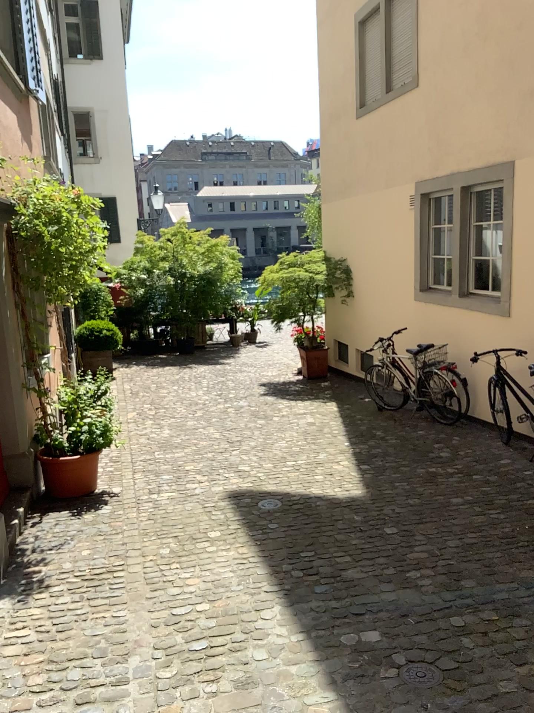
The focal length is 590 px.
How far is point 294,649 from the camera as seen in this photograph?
9.30 feet

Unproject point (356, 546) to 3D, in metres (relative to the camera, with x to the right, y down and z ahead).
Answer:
(0.57, 1.24, 3.87)

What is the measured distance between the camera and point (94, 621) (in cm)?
313

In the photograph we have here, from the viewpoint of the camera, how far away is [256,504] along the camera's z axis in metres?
4.57

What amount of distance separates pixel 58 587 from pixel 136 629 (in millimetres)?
695

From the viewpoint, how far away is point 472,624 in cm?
296

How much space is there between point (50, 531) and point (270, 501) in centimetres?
161

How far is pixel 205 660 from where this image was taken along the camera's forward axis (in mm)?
2781

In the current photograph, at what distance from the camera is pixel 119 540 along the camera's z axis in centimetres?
403

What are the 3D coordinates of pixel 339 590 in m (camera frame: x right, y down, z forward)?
(0.40, 1.32, 3.34)

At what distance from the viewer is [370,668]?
8.75 feet

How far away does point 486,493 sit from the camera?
183 inches

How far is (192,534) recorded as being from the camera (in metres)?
4.07

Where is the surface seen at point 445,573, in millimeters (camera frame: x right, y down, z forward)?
(1035, 1281, 3477)
